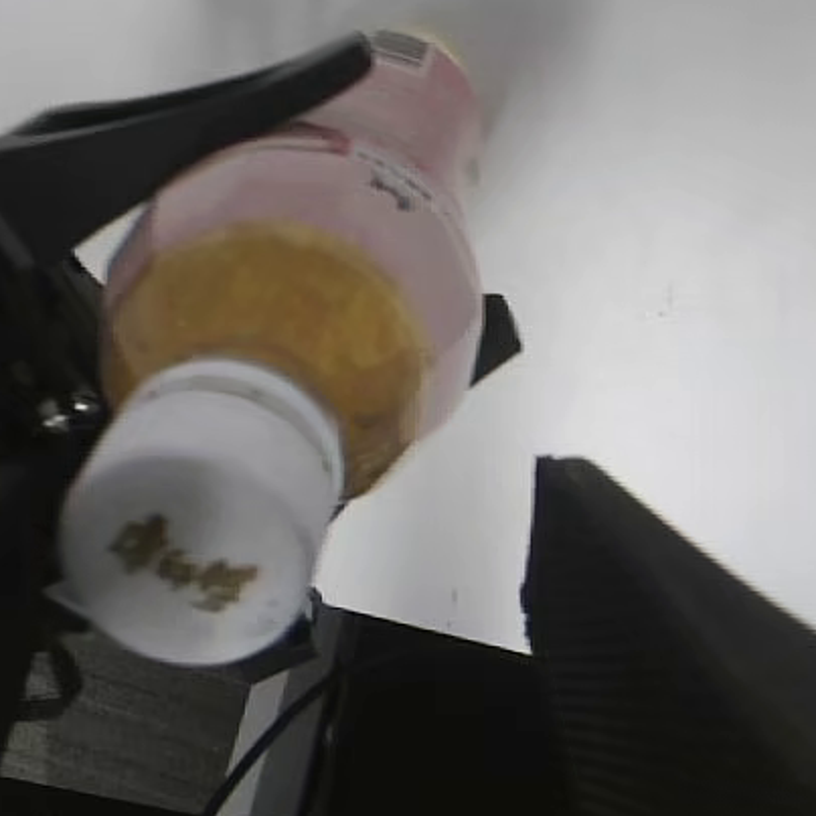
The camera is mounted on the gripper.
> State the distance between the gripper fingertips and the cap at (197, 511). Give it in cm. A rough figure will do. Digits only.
1
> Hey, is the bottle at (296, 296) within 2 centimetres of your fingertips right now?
no
